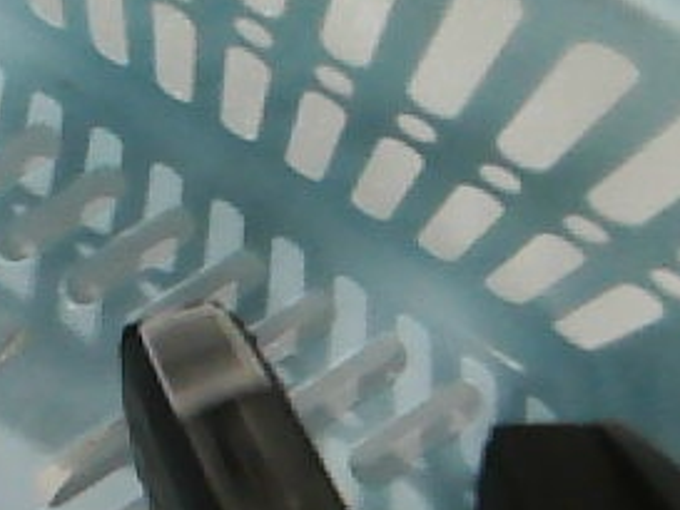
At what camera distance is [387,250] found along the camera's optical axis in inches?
12.52

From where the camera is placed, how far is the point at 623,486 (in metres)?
0.105

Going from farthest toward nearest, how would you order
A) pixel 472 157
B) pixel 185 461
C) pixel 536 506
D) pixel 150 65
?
pixel 150 65
pixel 472 157
pixel 185 461
pixel 536 506

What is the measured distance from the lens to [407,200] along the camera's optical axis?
0.932 feet

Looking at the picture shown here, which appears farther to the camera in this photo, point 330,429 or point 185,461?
point 330,429

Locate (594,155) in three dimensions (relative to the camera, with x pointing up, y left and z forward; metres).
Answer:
(0.017, -0.043, 0.217)

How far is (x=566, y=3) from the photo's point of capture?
7.06 inches

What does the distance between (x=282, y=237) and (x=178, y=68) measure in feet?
0.197

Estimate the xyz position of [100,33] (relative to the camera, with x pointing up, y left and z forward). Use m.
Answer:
(0.054, 0.058, 0.292)

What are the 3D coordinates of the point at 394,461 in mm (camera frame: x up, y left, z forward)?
(-53, -14, 320)

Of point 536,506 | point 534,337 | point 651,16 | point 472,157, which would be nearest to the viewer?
point 536,506

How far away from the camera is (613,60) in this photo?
0.187 m

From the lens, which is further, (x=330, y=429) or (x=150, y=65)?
(x=330, y=429)

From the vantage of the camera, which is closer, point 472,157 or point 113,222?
point 472,157

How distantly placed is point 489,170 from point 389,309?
0.087 metres

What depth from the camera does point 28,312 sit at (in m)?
0.316

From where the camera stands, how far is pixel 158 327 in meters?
0.155

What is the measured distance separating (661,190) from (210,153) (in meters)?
0.138

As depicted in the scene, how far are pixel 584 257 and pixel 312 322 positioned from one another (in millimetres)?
88

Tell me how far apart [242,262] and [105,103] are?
57 millimetres

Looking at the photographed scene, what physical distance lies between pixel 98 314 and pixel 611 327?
12.7cm

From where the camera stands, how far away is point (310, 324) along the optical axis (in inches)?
12.75

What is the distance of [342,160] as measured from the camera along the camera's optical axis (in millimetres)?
283
